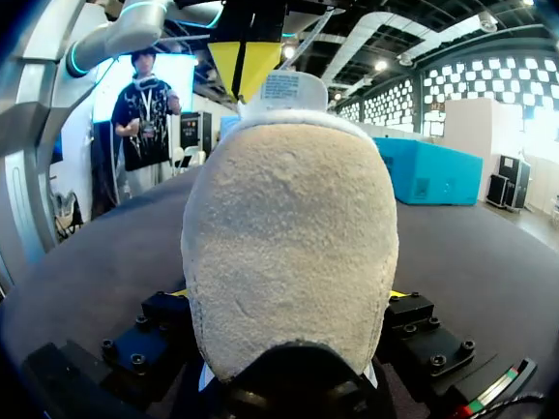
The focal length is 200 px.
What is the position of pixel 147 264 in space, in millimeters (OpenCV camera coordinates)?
(-141, 58, 179)

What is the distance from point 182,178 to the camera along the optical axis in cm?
60.6

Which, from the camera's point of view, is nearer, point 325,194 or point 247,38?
point 325,194

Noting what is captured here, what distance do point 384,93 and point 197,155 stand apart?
645.9 centimetres

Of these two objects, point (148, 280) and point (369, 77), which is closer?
point (148, 280)

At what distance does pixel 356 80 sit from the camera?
6.037m

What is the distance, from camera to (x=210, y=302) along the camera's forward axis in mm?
52

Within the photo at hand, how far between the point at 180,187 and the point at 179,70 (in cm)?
175.2

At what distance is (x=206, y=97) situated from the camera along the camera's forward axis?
496.6 cm

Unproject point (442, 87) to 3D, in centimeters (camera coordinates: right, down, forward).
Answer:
(467.9, -357.5, 366.1)

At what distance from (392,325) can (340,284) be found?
3.7 cm

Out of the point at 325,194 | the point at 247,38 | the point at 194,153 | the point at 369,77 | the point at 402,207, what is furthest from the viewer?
the point at 369,77

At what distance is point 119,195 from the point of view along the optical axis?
5.814 ft

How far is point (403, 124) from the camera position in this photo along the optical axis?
5.273 meters

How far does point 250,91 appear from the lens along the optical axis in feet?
0.320

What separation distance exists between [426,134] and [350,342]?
22.089 ft

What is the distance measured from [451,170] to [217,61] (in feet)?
1.686

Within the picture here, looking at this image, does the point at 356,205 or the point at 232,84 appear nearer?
the point at 356,205

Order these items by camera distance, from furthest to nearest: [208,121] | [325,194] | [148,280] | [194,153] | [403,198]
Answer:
[208,121] > [194,153] > [403,198] > [148,280] > [325,194]

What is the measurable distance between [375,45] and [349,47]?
1088mm

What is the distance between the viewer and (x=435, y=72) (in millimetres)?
3671

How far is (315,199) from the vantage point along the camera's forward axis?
0.050 m

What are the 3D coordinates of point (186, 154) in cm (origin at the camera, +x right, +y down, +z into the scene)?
(-187.9, -109.7, 367.6)
